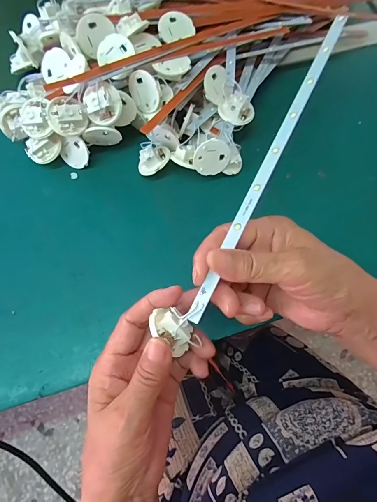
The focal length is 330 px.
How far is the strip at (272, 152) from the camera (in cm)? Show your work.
Edge pixels: (345, 15), (190, 322)
Physical span ≈ 25.8 cm
Apparent span = √((345 - 190)² + (322 - 15)²) = 344 px
Depth = focal length × physical span / apparent span = 330 × 25.8 / 344 = 24.8 cm
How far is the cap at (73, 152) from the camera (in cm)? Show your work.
Edge pixels: (75, 136), (75, 169)
Physical span ≈ 3.5 cm
Apparent span = 169 - 136 = 33 px
Depth = focal length × physical span / apparent span = 330 × 3.5 / 33 = 35.0 cm
